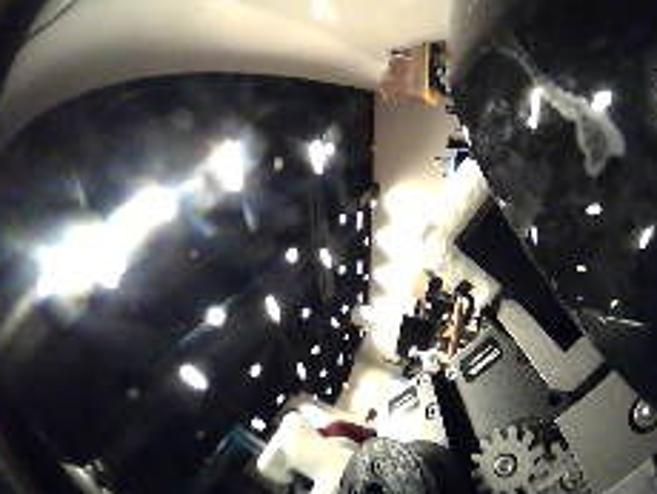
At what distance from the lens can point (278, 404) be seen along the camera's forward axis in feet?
16.328

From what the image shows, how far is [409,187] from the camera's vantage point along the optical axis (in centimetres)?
511.1

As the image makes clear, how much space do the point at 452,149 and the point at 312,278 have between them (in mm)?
4341

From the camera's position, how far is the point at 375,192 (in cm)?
591.7

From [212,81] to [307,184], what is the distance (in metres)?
2.498

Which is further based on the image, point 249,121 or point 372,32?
point 249,121

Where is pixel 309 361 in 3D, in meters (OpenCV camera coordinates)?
(-0.591, 3.072, 5.609)

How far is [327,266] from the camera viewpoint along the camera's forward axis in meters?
5.354

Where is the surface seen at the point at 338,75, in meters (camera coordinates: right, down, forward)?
(0.038, -2.867, 2.996)

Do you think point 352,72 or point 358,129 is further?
point 358,129

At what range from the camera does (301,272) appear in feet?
15.713

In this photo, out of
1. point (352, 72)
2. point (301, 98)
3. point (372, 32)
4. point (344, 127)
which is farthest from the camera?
point (344, 127)

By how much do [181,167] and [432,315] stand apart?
3483 mm

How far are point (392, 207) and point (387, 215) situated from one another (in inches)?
12.33

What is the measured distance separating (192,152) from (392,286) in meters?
5.776

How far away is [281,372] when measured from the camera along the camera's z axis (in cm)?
487.0

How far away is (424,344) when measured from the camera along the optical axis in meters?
1.919

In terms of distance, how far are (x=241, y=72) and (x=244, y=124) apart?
0.797 metres

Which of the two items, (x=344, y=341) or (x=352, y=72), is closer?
(x=352, y=72)

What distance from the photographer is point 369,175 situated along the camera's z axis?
5816 mm

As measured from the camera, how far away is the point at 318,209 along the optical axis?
468.1 centimetres

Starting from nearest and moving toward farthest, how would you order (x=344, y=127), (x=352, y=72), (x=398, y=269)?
(x=352, y=72) < (x=344, y=127) < (x=398, y=269)

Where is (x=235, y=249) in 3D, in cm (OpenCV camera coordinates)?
(-149.6, 6.7, 344.8)
